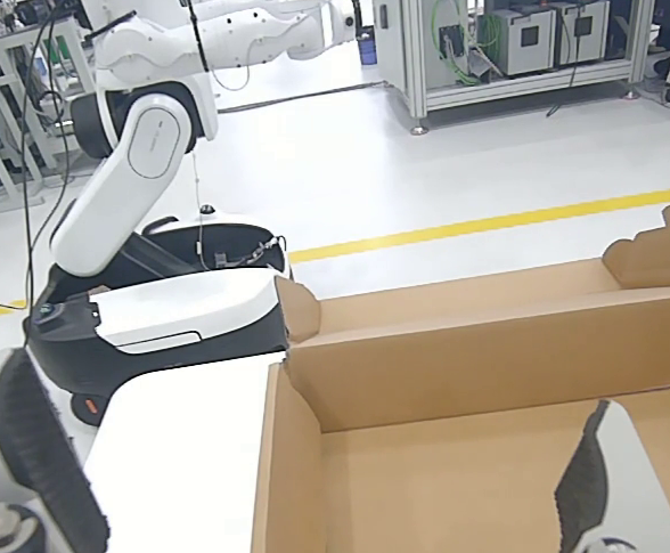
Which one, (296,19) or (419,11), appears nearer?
(296,19)

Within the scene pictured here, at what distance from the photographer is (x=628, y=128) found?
276.7 cm

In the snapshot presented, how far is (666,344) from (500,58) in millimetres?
3109

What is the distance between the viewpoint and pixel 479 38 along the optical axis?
324.3 cm

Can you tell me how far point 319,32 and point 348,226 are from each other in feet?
4.307

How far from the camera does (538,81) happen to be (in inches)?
123.08

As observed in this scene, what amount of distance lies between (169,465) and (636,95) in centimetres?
342.7

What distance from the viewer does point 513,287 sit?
585 millimetres

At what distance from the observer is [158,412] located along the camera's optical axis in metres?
0.422

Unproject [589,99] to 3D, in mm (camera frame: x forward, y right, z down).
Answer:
(3168, 1378, -947)

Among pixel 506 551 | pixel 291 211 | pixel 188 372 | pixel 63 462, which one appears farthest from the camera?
pixel 291 211

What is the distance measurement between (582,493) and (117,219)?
1.380m

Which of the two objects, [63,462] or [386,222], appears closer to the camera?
[63,462]

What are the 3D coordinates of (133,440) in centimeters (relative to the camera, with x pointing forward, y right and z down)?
(39.9, -15.5, 12.4)

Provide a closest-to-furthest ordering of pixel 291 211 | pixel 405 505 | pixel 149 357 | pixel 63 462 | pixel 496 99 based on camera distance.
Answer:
1. pixel 63 462
2. pixel 405 505
3. pixel 149 357
4. pixel 291 211
5. pixel 496 99

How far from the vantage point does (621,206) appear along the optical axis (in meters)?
2.161

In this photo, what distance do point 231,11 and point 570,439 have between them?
3.439 feet

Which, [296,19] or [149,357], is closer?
[296,19]

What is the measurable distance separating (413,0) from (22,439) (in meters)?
3.137

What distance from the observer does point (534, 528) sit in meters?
0.283

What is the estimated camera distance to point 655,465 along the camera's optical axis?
0.307 meters

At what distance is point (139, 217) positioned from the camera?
136.3 centimetres

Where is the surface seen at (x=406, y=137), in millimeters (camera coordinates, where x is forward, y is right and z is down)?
(3103, 380, -733)
